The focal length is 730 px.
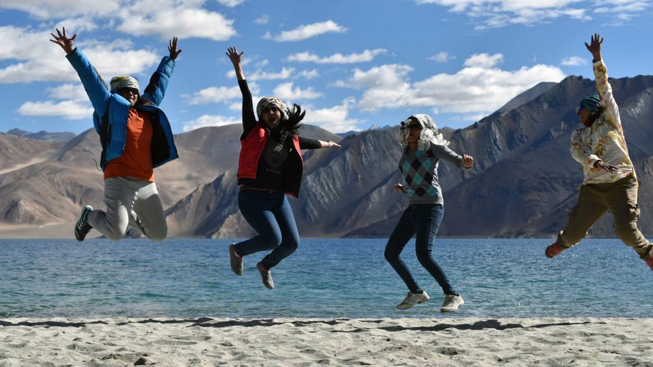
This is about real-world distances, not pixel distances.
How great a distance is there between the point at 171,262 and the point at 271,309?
4037cm

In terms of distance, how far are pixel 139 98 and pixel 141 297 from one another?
49.3 ft

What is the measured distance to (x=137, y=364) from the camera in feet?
22.1

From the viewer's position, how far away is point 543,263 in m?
50.2

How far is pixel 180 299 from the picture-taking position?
2150cm

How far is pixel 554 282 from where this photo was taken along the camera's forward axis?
1184 inches

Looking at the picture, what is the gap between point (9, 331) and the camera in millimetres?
9344

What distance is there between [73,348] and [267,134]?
10.1 ft

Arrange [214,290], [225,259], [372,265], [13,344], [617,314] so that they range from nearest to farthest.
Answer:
[13,344] < [617,314] < [214,290] < [372,265] < [225,259]

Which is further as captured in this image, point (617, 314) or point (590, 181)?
point (617, 314)

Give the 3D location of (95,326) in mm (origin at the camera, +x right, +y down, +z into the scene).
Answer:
(-3109, 1929, 9836)

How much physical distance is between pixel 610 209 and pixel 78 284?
23.3 m

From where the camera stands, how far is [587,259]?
192 ft

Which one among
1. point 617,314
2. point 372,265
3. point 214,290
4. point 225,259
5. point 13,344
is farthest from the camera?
point 225,259

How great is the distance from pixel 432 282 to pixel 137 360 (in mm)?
24717

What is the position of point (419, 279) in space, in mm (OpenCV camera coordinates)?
(4224, 4331, 33094)

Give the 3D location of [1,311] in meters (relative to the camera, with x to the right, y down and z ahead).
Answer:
(-7.68, 3.02, 17.27)

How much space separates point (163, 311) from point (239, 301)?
3.08 meters

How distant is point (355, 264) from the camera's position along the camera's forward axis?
50.4 meters

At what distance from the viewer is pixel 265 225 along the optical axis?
26.5ft

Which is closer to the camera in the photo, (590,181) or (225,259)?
(590,181)

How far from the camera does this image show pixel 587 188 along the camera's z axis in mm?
8812

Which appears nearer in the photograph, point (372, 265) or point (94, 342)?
point (94, 342)
